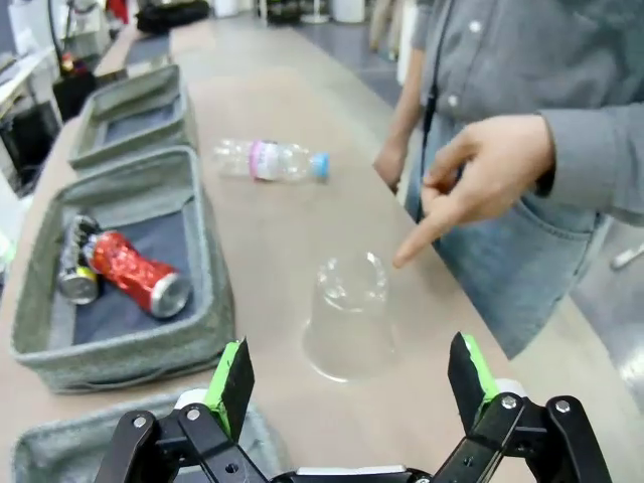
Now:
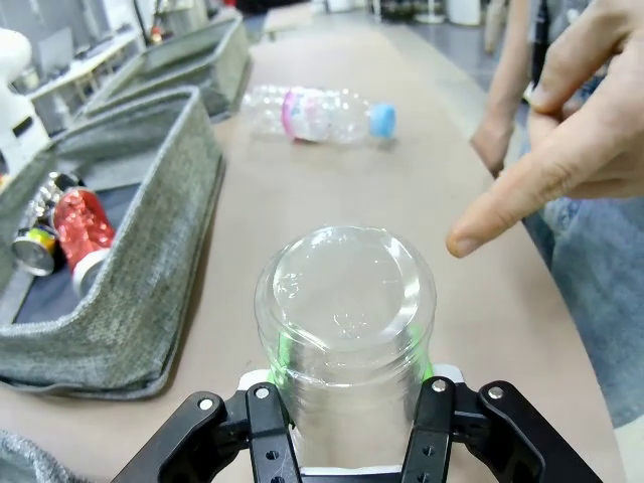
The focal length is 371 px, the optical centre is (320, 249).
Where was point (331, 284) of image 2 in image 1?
[351, 271]
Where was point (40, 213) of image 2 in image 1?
[78, 253]
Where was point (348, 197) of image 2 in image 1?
[307, 220]
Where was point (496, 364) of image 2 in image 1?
[414, 305]
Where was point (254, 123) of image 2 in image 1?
[219, 166]
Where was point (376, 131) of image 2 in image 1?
[317, 172]
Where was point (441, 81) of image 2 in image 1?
[329, 82]
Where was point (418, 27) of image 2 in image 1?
[303, 28]
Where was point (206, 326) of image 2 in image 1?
[246, 312]
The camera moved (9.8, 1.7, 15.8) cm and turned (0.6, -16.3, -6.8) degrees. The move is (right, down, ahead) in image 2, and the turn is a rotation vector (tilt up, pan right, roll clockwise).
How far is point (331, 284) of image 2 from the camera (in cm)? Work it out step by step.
In image 1: (351, 271)
Lens distortion: small
Without the rotation = (351, 271) rotated by (-0.6, 16.3, 6.8) degrees = (459, 287)
Shift in x = 459 − 331 = 128 px
Pixels from centre = 459 − 320 = 139 px
Depth = (focal length × move right − pixels from centre × move ahead) / shift = (371 × 9.8 − 139 × 15.8) / 128 = (3635.8 − 2196.2) / 128 = 1439.6 / 128 = 11.2 cm
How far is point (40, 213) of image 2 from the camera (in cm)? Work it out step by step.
In image 1: (78, 253)
Lens distortion: too large to triangulate
Depth by eye ≈ 28.3 cm
